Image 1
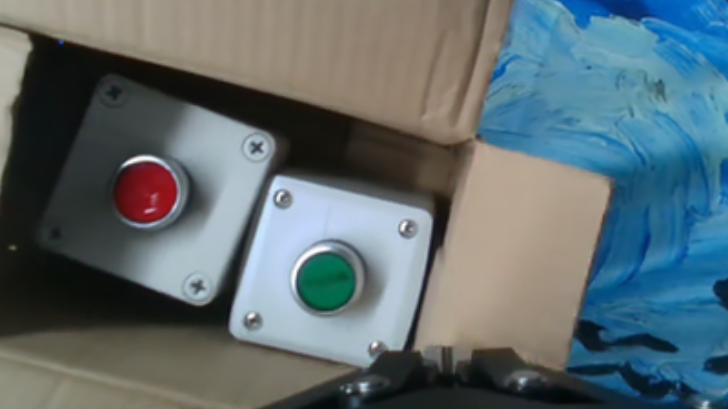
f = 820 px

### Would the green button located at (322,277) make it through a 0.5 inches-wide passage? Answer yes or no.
no

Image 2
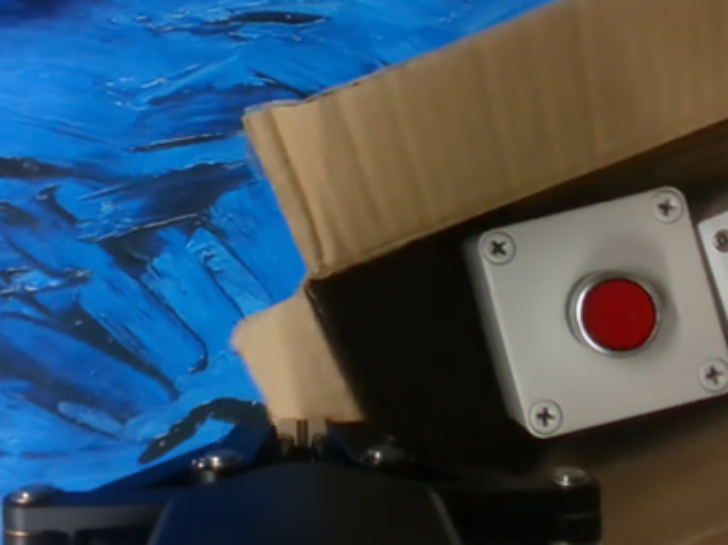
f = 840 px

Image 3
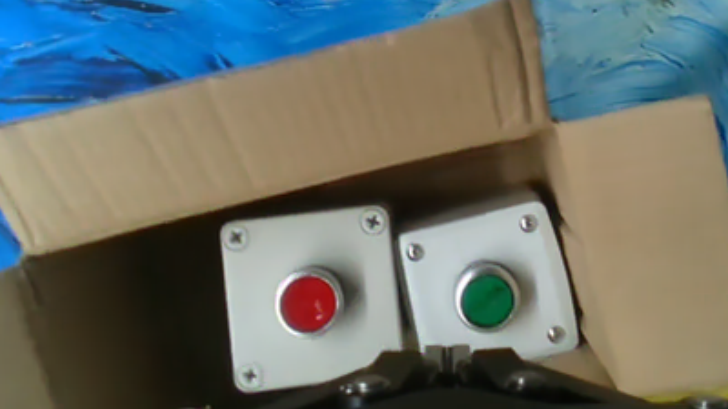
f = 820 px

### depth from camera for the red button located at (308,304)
13.7 inches

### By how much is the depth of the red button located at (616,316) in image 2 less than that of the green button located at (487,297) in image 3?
3.0 inches

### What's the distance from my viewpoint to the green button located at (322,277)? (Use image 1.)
12.9 inches

